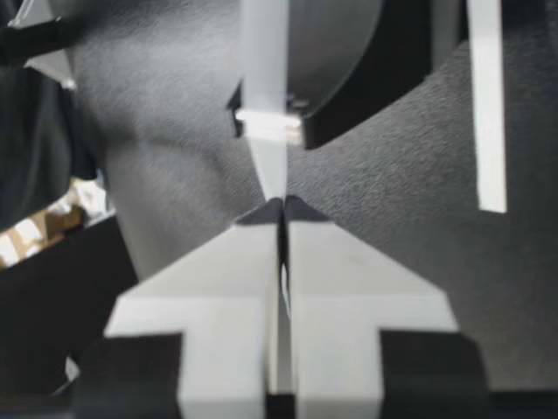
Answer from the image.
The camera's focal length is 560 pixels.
Of the narrow white strip located at (485, 104) and the cutter located at (266, 126), which lies nearer to the camera?

cutter

How far apart, point to point, are the spot at (437, 274) and the cutter located at (266, 126) (cm)? Leave out the unit.

10.8

Length of the straight line joining the spot at (318, 61) and the narrow white strip located at (485, 104) (cm)? Leave out the unit.

6.2

Can you tell how far the spot at (403, 224) is from the camera (cm)? Leave out the unit.

21.9

Guess how far the spot at (437, 274) is from the lens. [cm] Leave out the unit.

21.7

I need to know if the spot at (226, 340) is closer than 3 centimeters to the camera.

no

